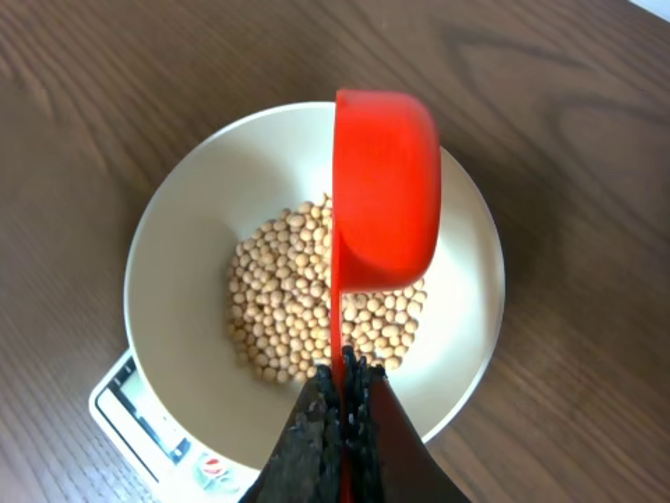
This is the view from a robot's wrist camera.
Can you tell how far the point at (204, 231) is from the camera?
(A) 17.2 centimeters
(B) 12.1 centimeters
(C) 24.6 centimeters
C
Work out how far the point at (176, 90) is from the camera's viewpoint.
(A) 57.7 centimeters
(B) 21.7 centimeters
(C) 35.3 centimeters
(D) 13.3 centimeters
C
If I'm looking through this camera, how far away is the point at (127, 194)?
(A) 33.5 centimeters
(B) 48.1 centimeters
A
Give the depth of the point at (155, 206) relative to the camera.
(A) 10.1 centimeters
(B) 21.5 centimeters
B
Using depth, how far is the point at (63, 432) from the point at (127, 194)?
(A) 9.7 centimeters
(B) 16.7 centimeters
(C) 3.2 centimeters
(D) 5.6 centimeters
B
